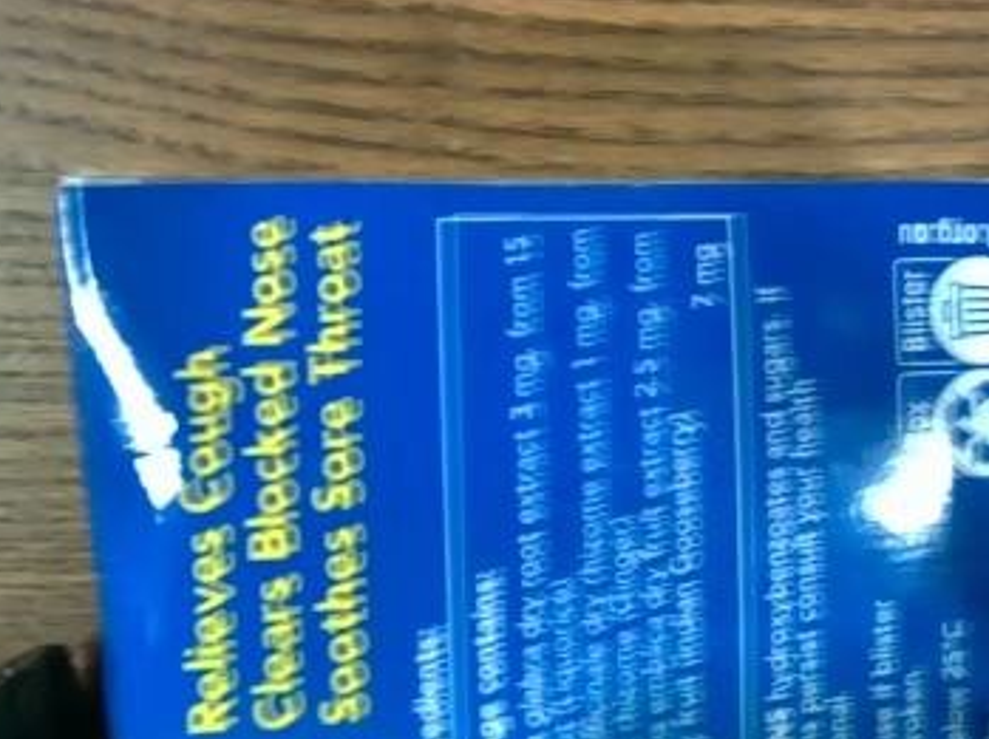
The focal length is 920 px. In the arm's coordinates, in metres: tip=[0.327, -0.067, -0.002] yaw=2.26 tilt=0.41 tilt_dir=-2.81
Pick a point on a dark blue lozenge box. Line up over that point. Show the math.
Dark blue lozenge box: pixel (559, 533)
Where the gripper would land: (534, 696)
Offset right in the picture ~ 0.000 m
Offset up in the picture ~ 0.021 m
Picture right, in the arm's axes = (cos(yaw), sin(yaw)) = (cos(2.26), sin(2.26)) = (-0.636, 0.772)
Picture up, in the arm's axes = (-sin(yaw), cos(yaw)) = (-0.772, -0.636)
Move = offset right * picture right + offset up * picture up = 0.000 * (-0.636, 0.772) + 0.021 * (-0.772, -0.636) = (-0.016, -0.013) m
Target = tip + move = (0.327, -0.067) + (-0.016, -0.013) = (0.311, -0.080) m
Length of the move = sqrt((-0.016)**2 + (-0.013)**2) = 0.021 m
Lined up before moving (within 0.02 m)? 0.021 >= 0.02, so no
